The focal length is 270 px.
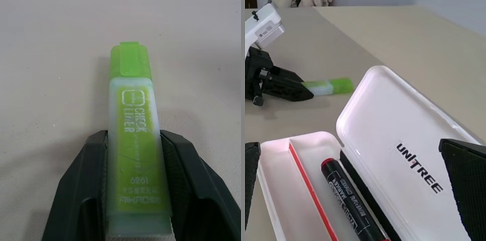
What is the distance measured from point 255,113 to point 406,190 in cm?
22.6

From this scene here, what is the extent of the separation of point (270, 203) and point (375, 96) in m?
0.137

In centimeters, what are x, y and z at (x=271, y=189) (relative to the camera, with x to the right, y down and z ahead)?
(-9.0, 6.6, 24.2)

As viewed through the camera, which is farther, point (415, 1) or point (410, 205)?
point (415, 1)

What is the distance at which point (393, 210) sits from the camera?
0.231m

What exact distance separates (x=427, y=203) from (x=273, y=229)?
131 mm

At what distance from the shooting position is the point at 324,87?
1.281 feet

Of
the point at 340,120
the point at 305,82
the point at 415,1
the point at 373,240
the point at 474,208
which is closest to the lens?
the point at 474,208

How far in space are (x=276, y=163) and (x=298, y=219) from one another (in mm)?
72

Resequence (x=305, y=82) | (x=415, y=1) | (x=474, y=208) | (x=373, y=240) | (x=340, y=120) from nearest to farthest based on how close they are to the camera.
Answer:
1. (x=474, y=208)
2. (x=373, y=240)
3. (x=340, y=120)
4. (x=305, y=82)
5. (x=415, y=1)

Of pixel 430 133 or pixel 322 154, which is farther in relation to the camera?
pixel 322 154

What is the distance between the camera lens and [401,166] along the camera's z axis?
232mm

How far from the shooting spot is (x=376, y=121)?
25.5cm

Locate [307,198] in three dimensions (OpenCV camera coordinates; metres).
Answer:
(-0.055, 0.074, 0.244)

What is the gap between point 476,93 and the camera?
492mm

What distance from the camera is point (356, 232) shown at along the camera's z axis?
0.221 metres

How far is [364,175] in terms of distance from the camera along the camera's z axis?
0.258 metres

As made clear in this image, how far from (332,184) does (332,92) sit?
18.3 cm

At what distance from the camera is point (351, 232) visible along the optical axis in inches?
8.91

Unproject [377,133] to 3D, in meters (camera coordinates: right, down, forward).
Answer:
(0.011, 0.012, 0.254)

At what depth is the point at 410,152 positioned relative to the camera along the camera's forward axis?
0.227 metres

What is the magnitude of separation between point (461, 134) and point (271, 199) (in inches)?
6.24
